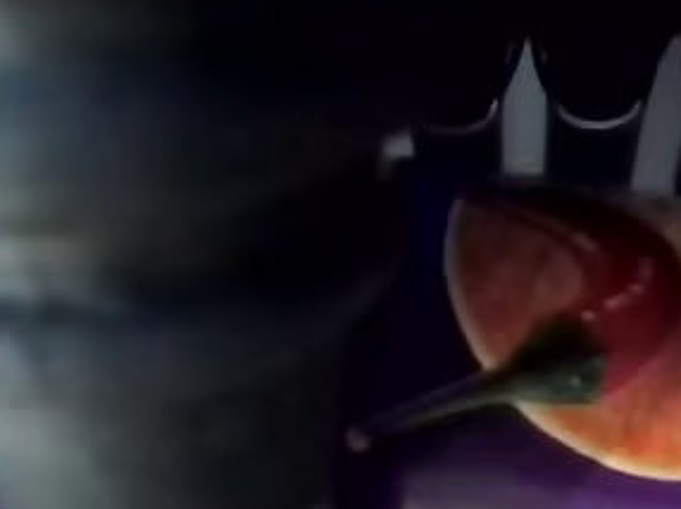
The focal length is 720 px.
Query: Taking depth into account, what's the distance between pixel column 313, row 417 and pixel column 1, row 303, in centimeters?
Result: 2.4 cm
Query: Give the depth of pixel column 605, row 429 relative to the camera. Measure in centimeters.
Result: 7.3 cm
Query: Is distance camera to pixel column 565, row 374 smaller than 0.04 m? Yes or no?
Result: no
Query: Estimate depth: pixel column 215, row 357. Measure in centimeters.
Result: 5.3 cm
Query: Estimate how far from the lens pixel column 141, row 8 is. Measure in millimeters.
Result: 46 mm
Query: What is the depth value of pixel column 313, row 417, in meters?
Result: 0.061 m
